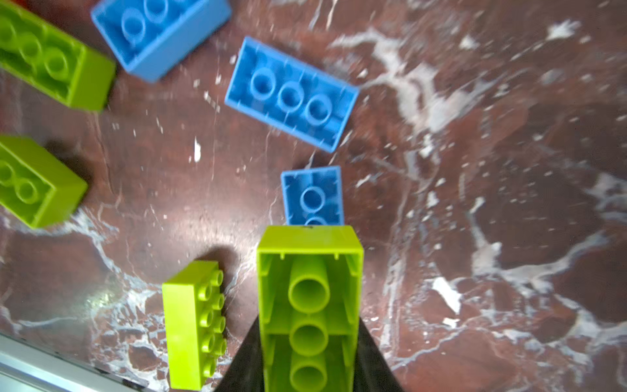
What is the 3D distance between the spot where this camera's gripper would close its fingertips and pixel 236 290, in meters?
0.082

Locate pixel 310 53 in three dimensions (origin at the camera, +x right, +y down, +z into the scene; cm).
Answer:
(0.3, -8.2, 13.5)

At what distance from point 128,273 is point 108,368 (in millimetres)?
80

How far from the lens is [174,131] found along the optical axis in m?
0.146

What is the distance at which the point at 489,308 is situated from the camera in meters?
0.148

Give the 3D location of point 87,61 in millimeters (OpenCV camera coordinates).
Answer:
(-123, -72, 125)

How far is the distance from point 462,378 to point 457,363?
0.041ft

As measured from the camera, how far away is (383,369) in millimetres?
63

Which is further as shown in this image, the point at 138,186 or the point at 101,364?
the point at 101,364

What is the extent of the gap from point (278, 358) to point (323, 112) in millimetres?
109

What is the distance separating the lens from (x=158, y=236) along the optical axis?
0.515 feet

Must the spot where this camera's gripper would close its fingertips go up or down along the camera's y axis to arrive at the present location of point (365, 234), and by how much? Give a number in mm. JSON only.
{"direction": "up", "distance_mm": 27}

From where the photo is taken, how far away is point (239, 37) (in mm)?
136

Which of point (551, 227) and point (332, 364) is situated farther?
point (551, 227)

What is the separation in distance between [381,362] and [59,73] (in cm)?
20.9

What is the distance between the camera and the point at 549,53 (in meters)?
0.126

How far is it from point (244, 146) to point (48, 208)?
125 millimetres

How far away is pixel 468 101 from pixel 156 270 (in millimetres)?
232

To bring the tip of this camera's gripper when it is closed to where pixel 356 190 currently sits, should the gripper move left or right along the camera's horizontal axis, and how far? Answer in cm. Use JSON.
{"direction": "right", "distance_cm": 3.4}

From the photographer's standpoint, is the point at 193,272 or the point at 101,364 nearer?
the point at 193,272

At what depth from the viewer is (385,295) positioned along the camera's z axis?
15.2cm

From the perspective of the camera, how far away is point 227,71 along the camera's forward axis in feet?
0.457

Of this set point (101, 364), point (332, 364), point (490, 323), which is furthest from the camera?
point (101, 364)

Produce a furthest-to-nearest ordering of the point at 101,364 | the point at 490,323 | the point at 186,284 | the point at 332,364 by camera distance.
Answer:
the point at 101,364 → the point at 490,323 → the point at 186,284 → the point at 332,364

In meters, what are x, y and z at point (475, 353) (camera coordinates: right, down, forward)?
(0.119, 0.102, 0.153)

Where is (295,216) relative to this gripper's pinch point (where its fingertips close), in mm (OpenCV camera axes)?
(-5, -40, 34)

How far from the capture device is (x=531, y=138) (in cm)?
13.3
